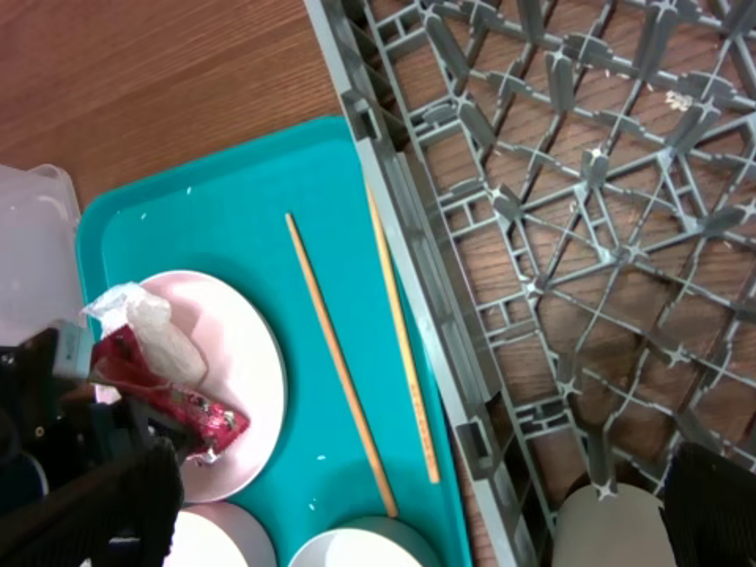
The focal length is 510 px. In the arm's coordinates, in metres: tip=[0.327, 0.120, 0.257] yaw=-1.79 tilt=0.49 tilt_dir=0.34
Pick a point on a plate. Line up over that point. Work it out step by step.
Plate: pixel (244, 370)
Going straight down, the gripper lands at: (526, 327)
Gap right in the picture ≈ -0.220 m
Gap up in the picture ≈ -0.045 m
Picture right, in the arm's axes = (cos(yaw), sin(yaw)) = (cos(-1.79), sin(-1.79)) = (-0.217, -0.976)
Picture up, in the arm's axes = (-sin(yaw), cos(yaw)) = (0.976, -0.217)
Move = gap right · picture right + gap up · picture up = -0.220 · (-0.217, -0.976) + (-0.045) · (0.976, -0.217) = (0.004, 0.224) m
Goal = tip + move = (0.327, 0.120) + (0.004, 0.224) = (0.331, 0.344) m
Length of the move = √(0.004² + 0.224²) = 0.224 m
Already lined up (within 0.02 m)? 0.224 ≥ 0.02, so no
